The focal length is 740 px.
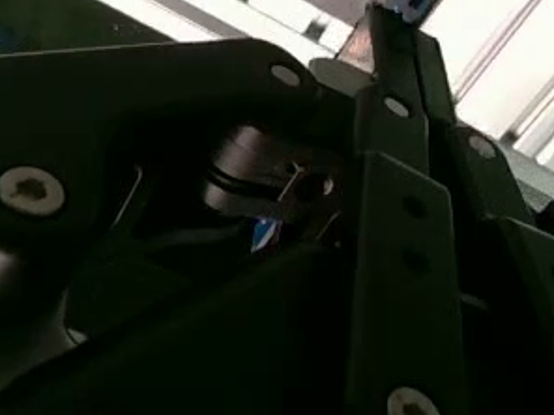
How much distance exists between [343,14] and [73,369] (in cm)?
30.0

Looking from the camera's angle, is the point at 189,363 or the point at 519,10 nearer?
the point at 189,363

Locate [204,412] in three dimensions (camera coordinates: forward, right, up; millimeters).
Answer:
(68, -6, -18)

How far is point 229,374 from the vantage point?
0.072 meters

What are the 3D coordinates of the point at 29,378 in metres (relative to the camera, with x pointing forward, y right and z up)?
(0.066, -0.021, -0.014)

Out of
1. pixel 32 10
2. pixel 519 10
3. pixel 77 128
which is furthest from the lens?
pixel 32 10

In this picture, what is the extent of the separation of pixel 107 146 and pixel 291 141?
0.105 feet

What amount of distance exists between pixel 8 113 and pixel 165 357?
0.108ft

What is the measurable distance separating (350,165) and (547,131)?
306mm

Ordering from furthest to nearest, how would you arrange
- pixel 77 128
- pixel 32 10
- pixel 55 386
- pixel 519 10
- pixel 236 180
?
pixel 32 10 → pixel 519 10 → pixel 236 180 → pixel 77 128 → pixel 55 386

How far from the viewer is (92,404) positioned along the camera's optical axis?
65 millimetres

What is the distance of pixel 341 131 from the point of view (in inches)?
4.60

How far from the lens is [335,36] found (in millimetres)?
359

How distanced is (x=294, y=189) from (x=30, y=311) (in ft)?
0.155

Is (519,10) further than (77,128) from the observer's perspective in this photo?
Yes

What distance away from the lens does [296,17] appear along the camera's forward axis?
35.5 centimetres

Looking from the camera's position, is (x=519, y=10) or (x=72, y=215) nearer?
(x=72, y=215)

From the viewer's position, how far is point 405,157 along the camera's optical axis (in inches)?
4.29

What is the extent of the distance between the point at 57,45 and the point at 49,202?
1.325 metres

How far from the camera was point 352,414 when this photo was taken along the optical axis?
0.218 ft

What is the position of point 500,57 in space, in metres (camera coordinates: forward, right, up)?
(0.354, 0.111, 0.074)

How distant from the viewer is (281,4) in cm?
35.1

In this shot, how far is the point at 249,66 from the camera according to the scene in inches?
4.34
